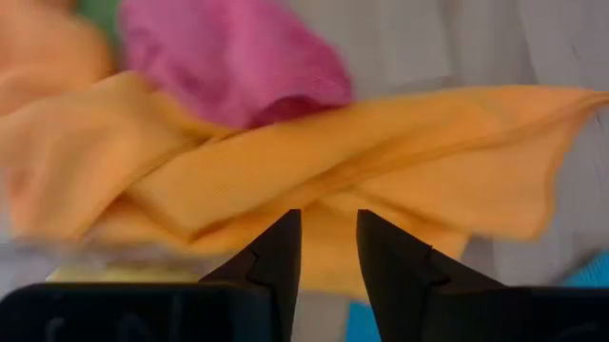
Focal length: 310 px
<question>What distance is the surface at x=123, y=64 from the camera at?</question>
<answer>22.6 cm</answer>
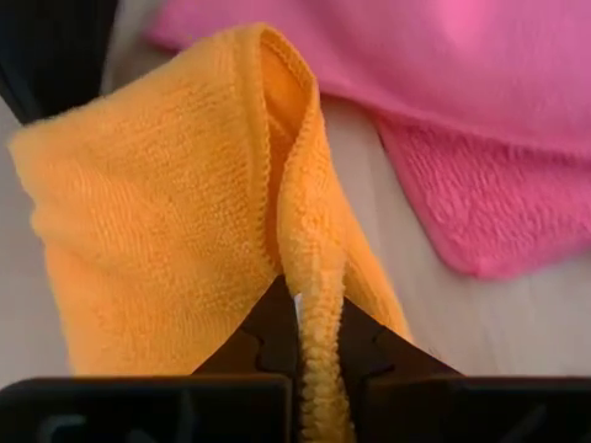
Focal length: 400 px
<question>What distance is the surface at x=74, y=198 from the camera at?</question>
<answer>11.8 cm</answer>
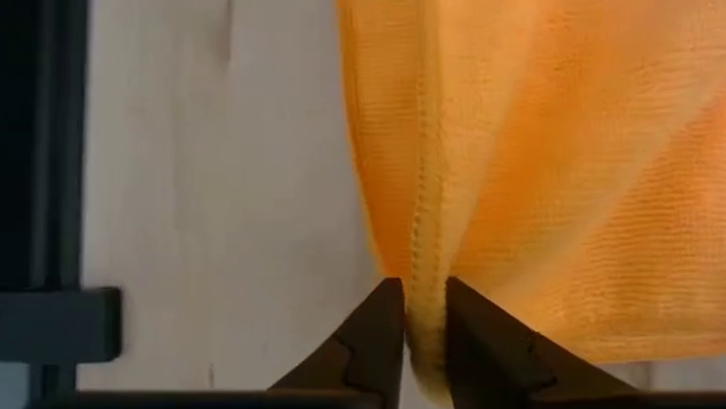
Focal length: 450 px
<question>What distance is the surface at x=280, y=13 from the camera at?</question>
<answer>15.2 cm</answer>
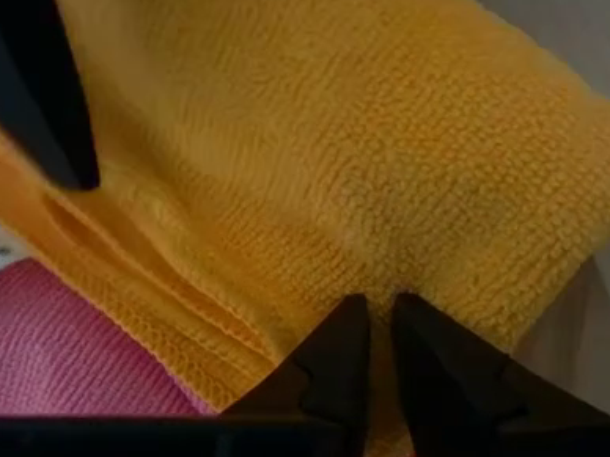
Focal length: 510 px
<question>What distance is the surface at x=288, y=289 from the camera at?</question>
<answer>10.4 cm</answer>
